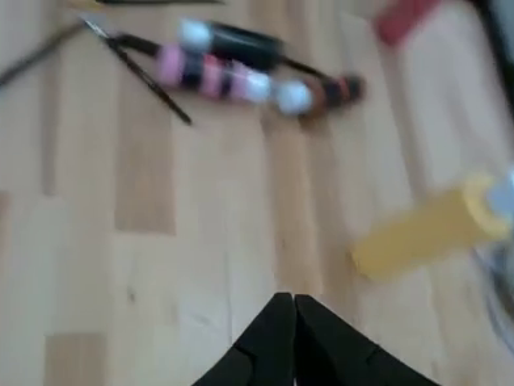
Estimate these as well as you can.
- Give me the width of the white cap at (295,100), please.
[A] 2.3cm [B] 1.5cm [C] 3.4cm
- C
